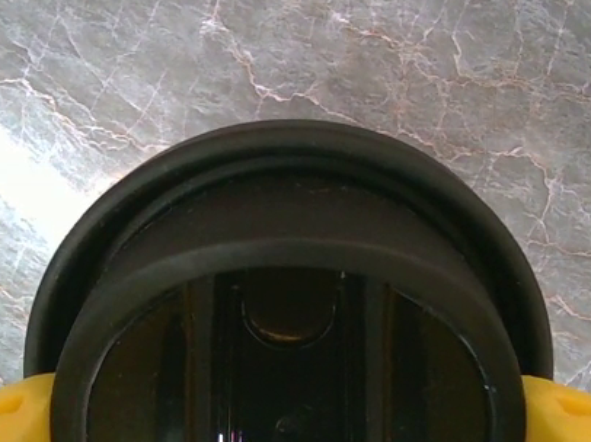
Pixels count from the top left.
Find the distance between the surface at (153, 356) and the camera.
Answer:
8.3 centimeters.
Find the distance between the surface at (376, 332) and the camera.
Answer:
8.1 centimeters.
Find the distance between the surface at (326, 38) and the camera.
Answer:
17.1 centimeters.
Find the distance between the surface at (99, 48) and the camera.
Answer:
17.3 centimeters.
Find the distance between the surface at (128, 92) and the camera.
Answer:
17.6 centimeters.
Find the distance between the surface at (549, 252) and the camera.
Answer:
18.6 centimeters.
